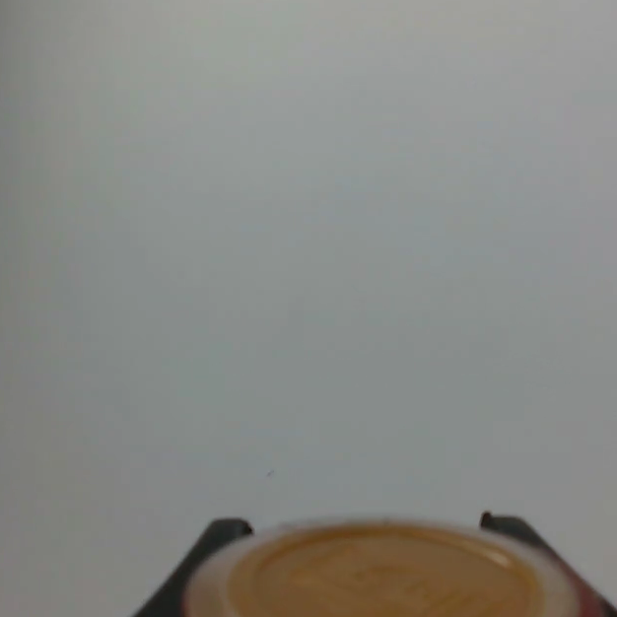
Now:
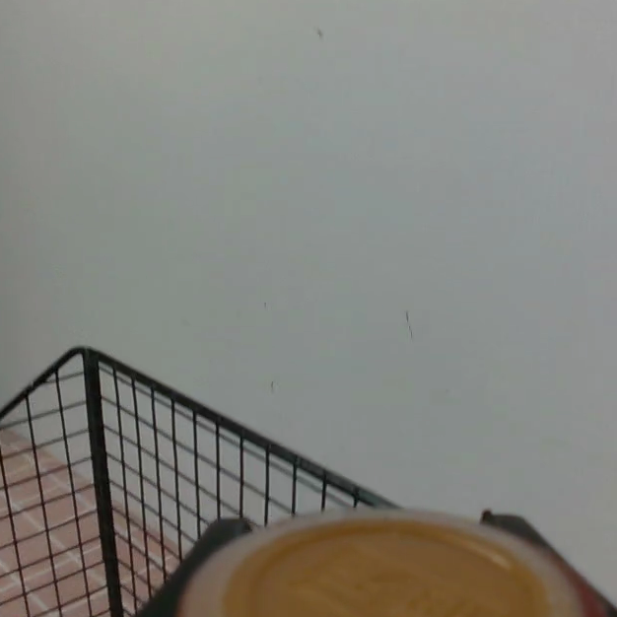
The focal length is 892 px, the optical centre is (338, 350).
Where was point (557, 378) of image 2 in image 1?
out of view
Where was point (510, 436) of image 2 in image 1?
out of view
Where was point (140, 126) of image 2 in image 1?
[98, 478]
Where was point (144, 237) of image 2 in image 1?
[68, 562]
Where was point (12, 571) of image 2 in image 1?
out of view
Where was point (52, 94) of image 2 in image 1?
[30, 418]
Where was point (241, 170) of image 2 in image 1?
[172, 550]
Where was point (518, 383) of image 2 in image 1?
out of view
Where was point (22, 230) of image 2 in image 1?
out of view
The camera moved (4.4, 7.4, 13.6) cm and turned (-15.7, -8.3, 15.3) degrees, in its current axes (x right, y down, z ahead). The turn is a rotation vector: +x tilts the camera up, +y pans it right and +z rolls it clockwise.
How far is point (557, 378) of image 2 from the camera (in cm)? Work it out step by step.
Match in image 1: out of view, so can't triangulate
Depth ≈ 35.6 cm
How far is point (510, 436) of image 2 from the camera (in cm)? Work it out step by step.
Match in image 1: out of view, so can't triangulate
Depth ≈ 38.2 cm
